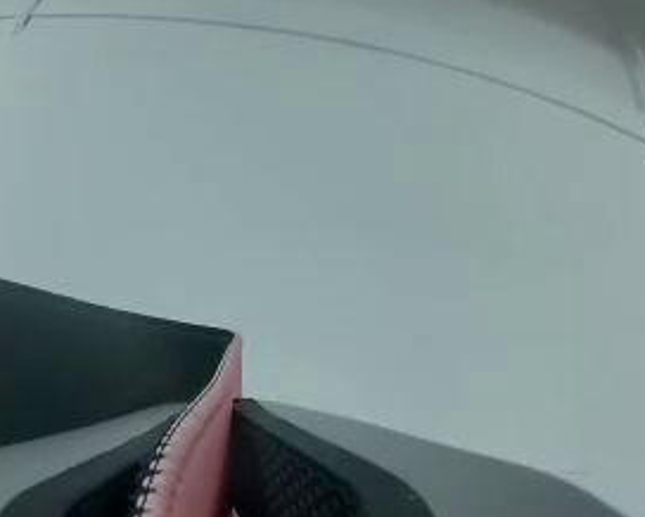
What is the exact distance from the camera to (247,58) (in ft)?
3.15

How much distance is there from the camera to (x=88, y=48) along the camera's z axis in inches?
35.81

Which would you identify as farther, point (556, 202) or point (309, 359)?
point (556, 202)

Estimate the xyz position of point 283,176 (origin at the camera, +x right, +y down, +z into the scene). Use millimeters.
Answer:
(-96, -209, 898)

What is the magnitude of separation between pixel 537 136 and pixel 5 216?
160.1 centimetres

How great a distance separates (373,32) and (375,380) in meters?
1.01

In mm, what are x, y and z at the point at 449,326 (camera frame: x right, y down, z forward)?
(307, 163, 874)

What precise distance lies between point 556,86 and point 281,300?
1132mm

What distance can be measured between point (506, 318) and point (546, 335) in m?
0.13

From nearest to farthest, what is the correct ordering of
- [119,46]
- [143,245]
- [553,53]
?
[143,245]
[119,46]
[553,53]

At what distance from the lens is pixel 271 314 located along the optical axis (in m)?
0.83

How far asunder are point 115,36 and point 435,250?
1.20 m

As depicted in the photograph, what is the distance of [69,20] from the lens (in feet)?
3.04

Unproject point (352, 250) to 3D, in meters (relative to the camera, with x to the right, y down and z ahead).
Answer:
(0.072, -0.019, 0.882)

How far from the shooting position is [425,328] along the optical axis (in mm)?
865

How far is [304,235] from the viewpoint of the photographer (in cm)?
87.3

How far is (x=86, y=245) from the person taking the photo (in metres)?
0.80

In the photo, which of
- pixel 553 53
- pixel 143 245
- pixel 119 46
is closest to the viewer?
pixel 143 245

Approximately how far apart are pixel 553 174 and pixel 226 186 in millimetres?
940

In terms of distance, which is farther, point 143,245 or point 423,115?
point 423,115

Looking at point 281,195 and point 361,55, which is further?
point 361,55

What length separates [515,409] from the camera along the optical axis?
85.4 cm

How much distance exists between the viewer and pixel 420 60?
102.4cm
